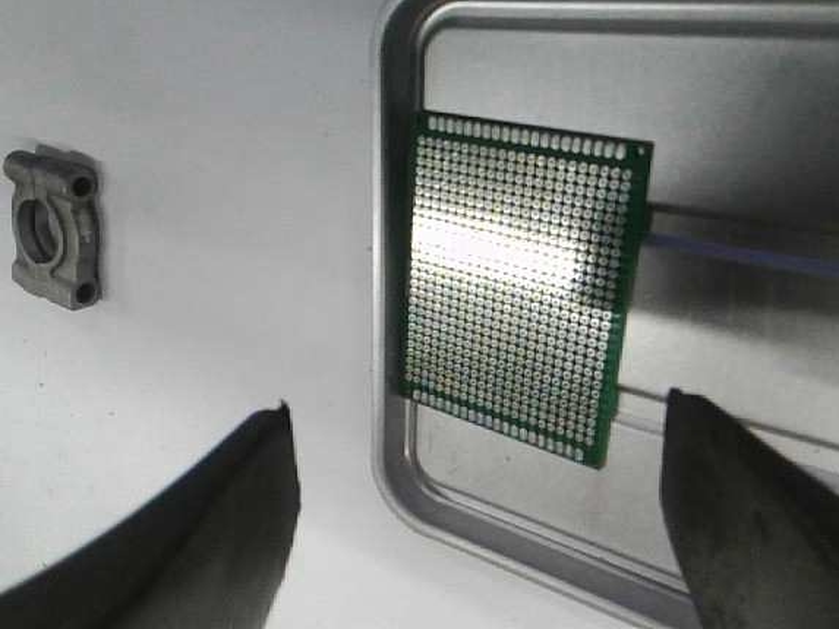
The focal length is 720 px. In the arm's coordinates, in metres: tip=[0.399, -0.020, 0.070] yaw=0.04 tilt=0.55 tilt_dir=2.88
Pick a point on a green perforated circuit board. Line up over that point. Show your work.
Green perforated circuit board: at (532, 215)
Going straight down, the gripper lands at: (611, 350)
Error right in the image ≈ -0.019 m
Error up in the image ≈ 0.031 m
Image right, in the arm's axes = (cos(yaw), sin(yaw)) = (cos(0.04), sin(0.04)) = (0.999, 0.040)
Image up, in the arm's axes = (-sin(yaw), cos(yaw)) = (-0.040, 0.999)
Move = error right × image right + error up × image up = -0.019 × (0.999, 0.040) + 0.031 × (-0.040, 0.999) = (-0.020, 0.030) m
New position = tip + move = (0.399, -0.020) + (-0.020, 0.030) = (0.379, 0.010) m
Length of the move = √((-0.020)² + 0.030²) = 0.036 m
Lined up before the move (within 0.02 m)? 0.036 ≥ 0.02, so no
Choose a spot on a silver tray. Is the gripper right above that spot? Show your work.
Silver tray: at (779, 88)
Going straight down, the gripper lands at: (611, 350)
Error right in the image ≈ 0.033 m
Error up in the image ≈ 0.058 m
Image right, in the arm's axes = (cos(yaw), sin(yaw)) = (cos(0.04), sin(0.04)) = (0.999, 0.040)
Image up, in the arm's axes = (-sin(yaw), cos(yaw)) = (-0.040, 0.999)
Move = error right × image right + error up × image up = 0.033 × (0.999, 0.040) + 0.058 × (-0.040, 0.999) = (0.031, 0.059) m
New position = tip + move = (0.399, -0.020) + (0.031, 0.059) = (0.430, 0.039) m
Length of the move = √(0.031² + 0.059²) = 0.067 m
Lined up (within 0.02 m)? 0.067 ≥ 0.02, so no
